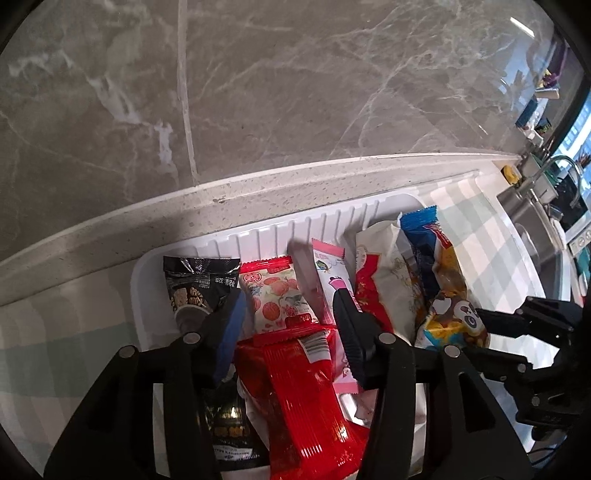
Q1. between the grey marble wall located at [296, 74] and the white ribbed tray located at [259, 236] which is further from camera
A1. white ribbed tray

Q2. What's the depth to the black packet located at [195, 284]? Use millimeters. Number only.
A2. 131

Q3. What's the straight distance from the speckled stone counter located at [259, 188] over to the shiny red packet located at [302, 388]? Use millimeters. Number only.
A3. 126

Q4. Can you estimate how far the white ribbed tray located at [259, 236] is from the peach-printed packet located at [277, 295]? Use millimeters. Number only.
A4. 45

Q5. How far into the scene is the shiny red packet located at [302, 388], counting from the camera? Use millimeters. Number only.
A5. 103

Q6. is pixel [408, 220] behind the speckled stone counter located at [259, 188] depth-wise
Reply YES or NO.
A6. YES

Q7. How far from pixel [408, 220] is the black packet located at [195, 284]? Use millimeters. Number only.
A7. 184

